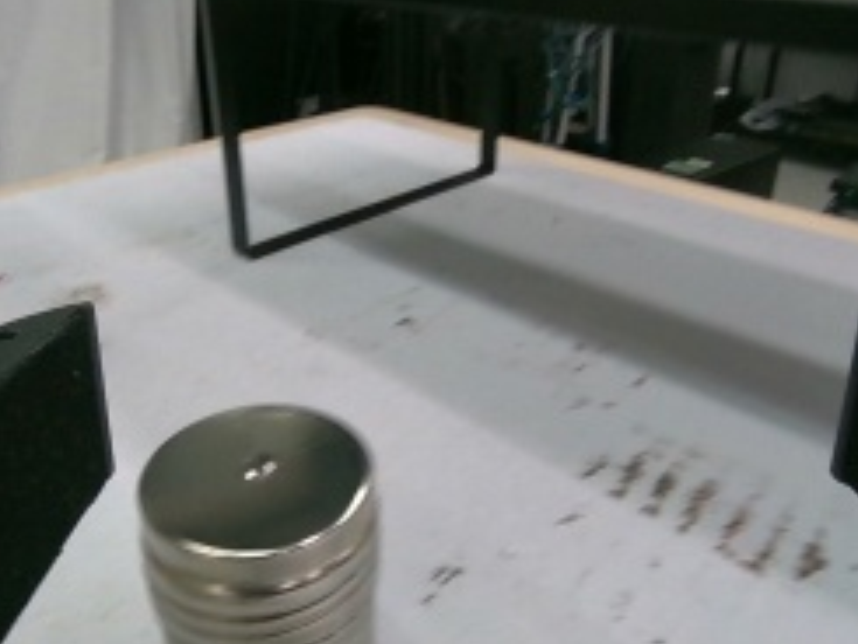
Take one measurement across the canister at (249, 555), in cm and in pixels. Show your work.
Real size: about 3.7 cm
Endpoints: (146, 557), (377, 553)
Size in the image = sqrt((377 - 146)^2 + (557 - 553)^2) = 231 px
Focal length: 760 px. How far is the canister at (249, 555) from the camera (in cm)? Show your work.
Depth = focal length * real size / size in the image = 760 * 3.7 / 231 = 12.2 cm
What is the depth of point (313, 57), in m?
2.12
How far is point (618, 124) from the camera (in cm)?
250.7
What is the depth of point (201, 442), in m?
0.14
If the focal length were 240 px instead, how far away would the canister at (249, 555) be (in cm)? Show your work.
Depth = focal length * real size / size in the image = 240 * 3.7 / 231 = 3.8 cm
